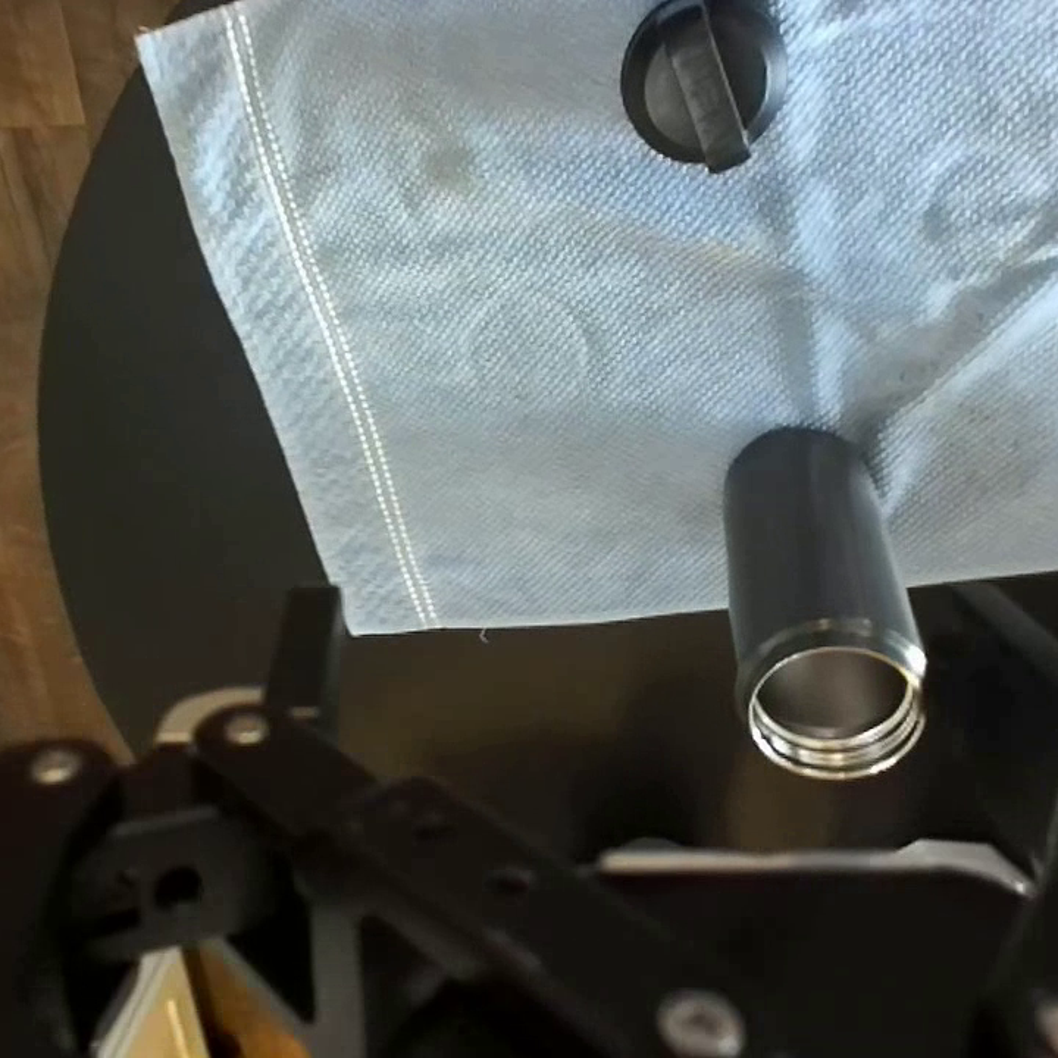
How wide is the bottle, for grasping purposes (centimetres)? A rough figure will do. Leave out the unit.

8

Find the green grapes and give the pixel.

Not found

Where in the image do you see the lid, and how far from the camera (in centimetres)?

(723, 88), 47 centimetres

